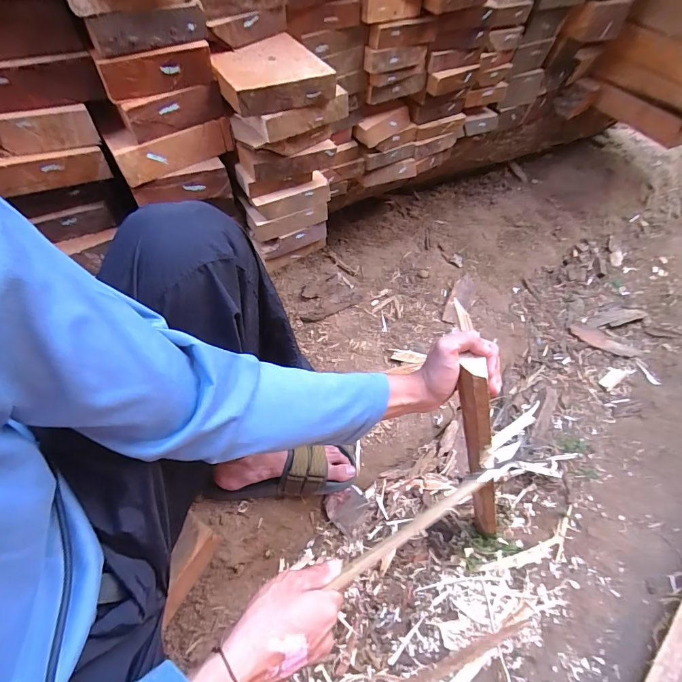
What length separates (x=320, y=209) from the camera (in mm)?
605

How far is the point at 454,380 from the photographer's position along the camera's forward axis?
0.421 m

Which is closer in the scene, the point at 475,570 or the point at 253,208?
the point at 253,208

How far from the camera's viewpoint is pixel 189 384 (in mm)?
314

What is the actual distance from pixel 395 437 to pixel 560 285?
692 mm

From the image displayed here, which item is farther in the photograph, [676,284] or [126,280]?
[676,284]

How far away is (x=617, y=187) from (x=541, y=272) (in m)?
0.453

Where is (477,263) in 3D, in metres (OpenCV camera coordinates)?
(0.372, -0.211, 1.032)

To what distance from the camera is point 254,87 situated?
428 mm

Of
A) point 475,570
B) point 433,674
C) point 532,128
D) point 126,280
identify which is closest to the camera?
point 126,280

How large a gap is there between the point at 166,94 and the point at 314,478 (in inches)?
22.42

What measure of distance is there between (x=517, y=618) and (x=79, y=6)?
958 mm

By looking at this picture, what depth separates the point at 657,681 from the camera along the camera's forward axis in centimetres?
46.6

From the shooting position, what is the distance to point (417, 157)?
0.795m

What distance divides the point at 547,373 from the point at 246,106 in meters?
0.837

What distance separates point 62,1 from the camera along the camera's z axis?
35.5 centimetres

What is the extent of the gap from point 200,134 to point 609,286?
3.659ft

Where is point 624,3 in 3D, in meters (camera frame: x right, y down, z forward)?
(0.582, -0.692, 0.774)

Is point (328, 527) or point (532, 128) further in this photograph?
point (532, 128)

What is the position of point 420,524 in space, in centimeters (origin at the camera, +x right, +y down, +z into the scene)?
(9.2, 21.2, 43.6)

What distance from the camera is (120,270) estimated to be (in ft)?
1.017

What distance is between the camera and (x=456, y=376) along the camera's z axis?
419 mm

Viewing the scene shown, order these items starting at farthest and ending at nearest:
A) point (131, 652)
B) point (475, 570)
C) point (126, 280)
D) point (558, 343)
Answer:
point (558, 343)
point (475, 570)
point (131, 652)
point (126, 280)
